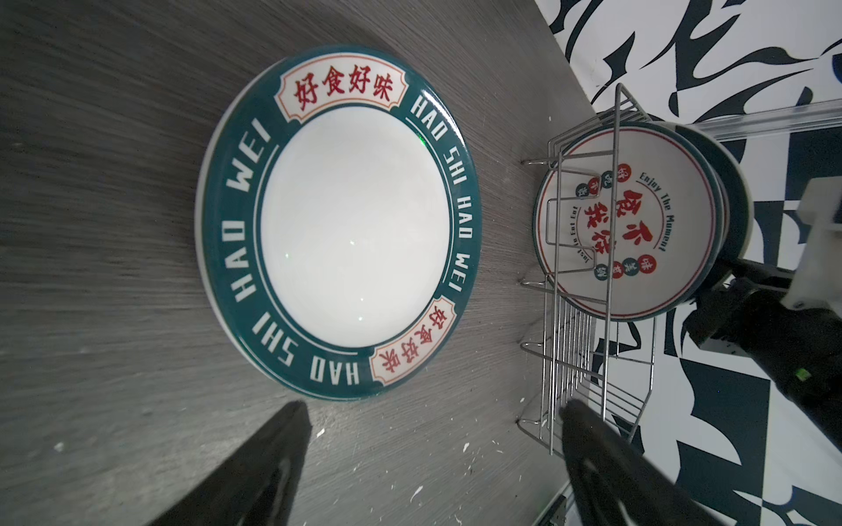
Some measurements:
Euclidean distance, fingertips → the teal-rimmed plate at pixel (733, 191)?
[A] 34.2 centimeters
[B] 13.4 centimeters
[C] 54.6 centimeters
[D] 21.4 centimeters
[A]
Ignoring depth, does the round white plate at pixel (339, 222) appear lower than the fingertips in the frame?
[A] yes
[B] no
[B]
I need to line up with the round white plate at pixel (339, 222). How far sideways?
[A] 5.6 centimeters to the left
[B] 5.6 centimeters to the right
[A]
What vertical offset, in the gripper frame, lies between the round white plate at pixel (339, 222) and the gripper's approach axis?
1.9 centimeters up
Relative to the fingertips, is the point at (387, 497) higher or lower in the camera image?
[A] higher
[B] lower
[B]
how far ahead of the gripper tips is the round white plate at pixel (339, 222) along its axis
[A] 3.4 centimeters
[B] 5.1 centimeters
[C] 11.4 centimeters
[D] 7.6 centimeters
[C]
